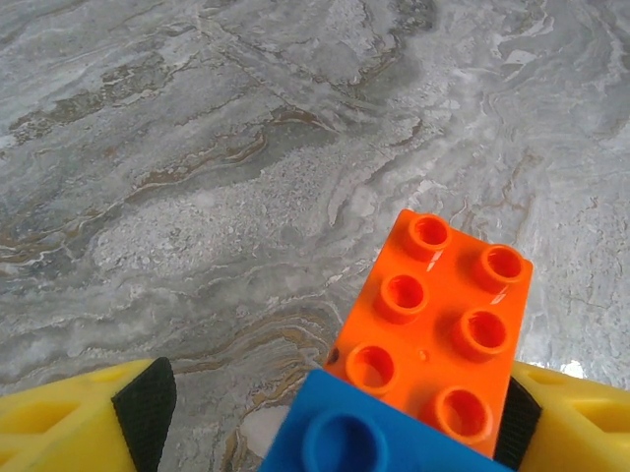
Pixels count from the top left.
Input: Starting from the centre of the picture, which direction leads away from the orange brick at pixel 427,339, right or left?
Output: left
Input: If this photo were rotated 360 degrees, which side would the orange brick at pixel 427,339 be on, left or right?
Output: right
